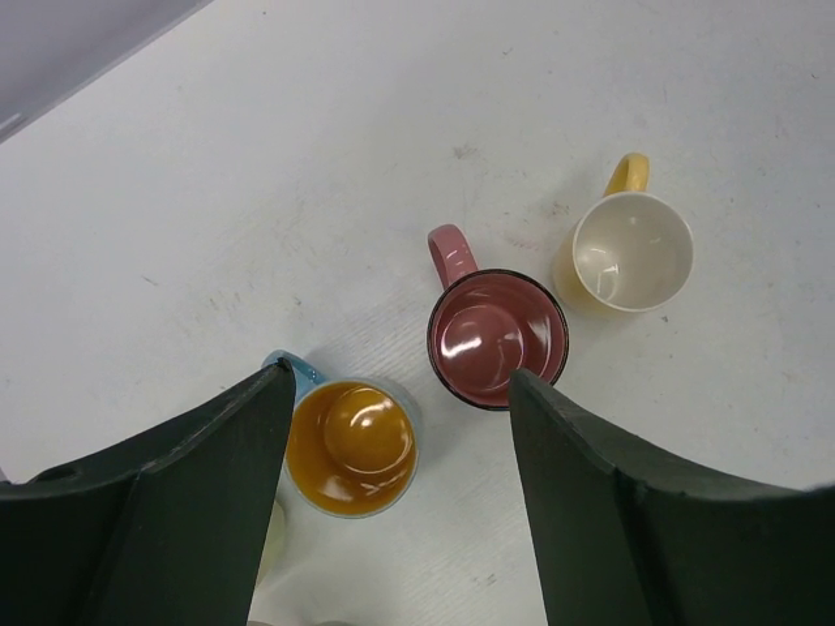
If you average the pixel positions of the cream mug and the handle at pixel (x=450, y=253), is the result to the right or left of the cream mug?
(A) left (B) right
A
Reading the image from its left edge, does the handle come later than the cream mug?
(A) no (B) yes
A
